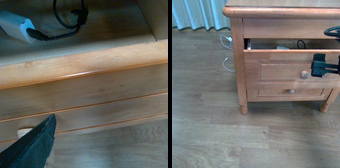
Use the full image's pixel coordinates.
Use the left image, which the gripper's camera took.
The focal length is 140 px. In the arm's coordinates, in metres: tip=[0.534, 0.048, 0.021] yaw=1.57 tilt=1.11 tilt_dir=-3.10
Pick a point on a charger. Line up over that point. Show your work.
Charger: pixel (15, 21)
Where the gripper would land: (112, 161)
Error right in the picture ≈ -0.135 m
Error up in the picture ≈ 0.155 m
Picture right, in the arm's axes = (cos(yaw), sin(yaw)) = (cos(1.57), sin(1.57)) = (0.001, 1.000)
Picture up, in the arm's axes = (-sin(yaw), cos(yaw)) = (-1.000, 0.001)
Move = error right × picture right + error up × picture up = -0.135 × (0.001, 1.000) + 0.155 × (-1.000, 0.001) = (-0.155, -0.135) m
Target = tip + move = (0.534, 0.048) + (-0.155, -0.135) = (0.379, -0.087) m
Length of the move = √((-0.155)² + (-0.135)²) = 0.206 m
Lined up before moving (within 0.02 m)? 0.206 ≥ 0.02, so no
